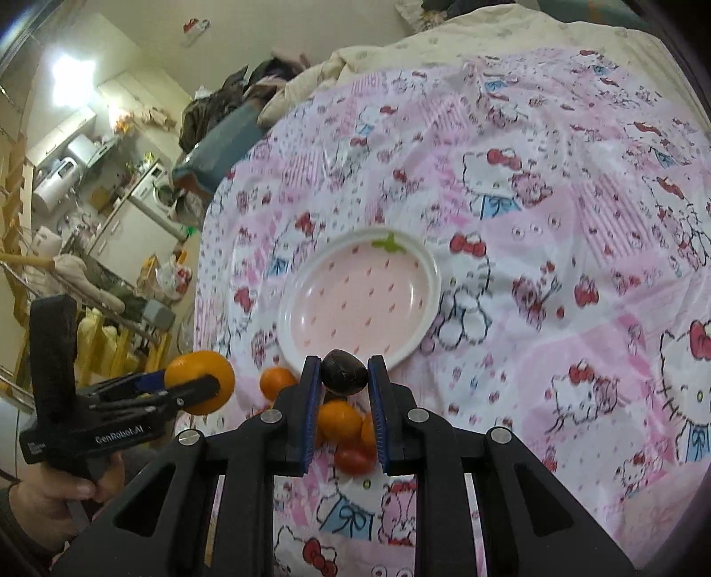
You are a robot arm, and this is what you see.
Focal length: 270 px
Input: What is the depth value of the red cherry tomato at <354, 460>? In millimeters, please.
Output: Approximately 207mm.
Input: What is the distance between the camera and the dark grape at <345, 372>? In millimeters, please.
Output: Approximately 111mm.
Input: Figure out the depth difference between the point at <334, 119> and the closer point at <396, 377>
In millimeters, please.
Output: Approximately 303mm.
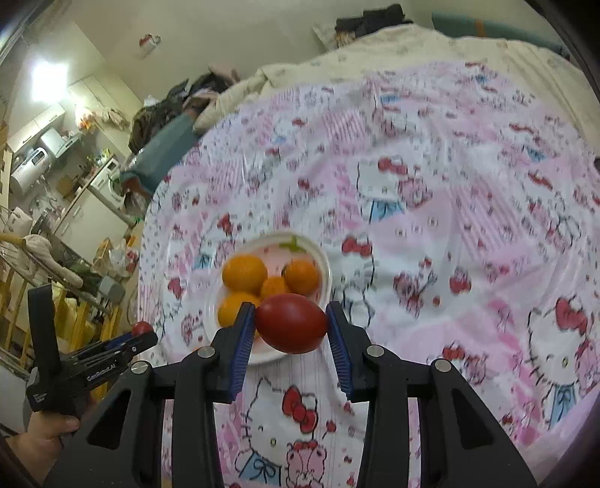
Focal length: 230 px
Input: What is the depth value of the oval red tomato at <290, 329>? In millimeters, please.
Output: Approximately 106mm.
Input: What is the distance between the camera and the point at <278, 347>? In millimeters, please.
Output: Approximately 112mm.
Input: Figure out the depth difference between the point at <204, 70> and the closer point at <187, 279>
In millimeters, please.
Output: Approximately 677mm.
